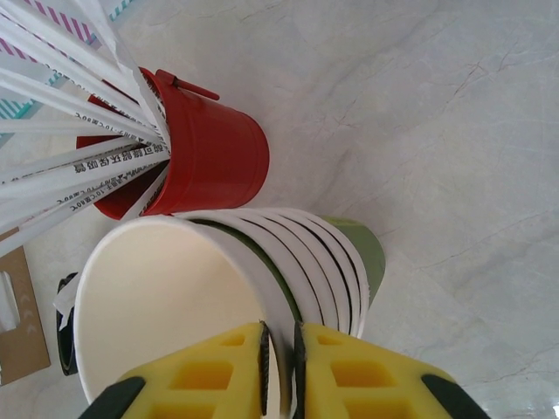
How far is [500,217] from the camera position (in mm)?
224

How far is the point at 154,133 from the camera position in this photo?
24.4 centimetres

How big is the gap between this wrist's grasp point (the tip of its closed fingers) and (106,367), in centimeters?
7.8

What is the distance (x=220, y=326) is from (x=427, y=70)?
21.7 centimetres

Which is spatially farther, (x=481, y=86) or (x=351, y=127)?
(x=351, y=127)

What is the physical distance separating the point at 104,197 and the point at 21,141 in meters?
0.36

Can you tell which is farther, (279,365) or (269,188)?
(269,188)

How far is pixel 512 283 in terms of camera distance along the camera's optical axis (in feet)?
0.73

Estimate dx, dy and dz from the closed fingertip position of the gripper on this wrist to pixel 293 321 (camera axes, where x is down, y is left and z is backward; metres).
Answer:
(-0.004, -0.003, -0.004)

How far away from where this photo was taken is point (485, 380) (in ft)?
0.76

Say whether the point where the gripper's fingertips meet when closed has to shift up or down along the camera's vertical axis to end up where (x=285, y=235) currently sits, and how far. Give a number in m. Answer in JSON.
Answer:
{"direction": "up", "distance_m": 0.026}

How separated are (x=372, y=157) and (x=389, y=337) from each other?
13.7 centimetres

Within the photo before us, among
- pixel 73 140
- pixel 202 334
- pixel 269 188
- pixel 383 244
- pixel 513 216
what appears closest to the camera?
pixel 202 334

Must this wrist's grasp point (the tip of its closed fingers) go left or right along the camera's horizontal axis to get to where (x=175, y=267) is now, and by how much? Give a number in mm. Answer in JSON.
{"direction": "left", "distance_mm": 46}

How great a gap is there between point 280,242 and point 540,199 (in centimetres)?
18.9

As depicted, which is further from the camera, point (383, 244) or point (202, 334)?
point (383, 244)

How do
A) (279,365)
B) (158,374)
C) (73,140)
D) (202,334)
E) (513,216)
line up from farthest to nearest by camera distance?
(73,140), (513,216), (202,334), (279,365), (158,374)

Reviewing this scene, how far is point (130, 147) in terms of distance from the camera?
24.8 cm

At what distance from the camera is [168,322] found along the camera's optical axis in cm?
15.4

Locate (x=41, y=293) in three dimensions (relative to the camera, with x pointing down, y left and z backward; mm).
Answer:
(117, 328, -477)

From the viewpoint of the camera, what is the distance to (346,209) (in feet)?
0.89

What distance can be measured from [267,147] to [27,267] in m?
0.42

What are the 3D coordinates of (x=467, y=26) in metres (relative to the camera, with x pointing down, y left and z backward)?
(-0.123, -0.129, -0.227)

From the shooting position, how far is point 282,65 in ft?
0.95

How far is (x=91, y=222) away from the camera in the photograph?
1.372 ft

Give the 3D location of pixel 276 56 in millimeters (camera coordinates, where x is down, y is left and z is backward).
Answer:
(-132, -1, -293)

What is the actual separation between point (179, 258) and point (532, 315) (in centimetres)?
22.2
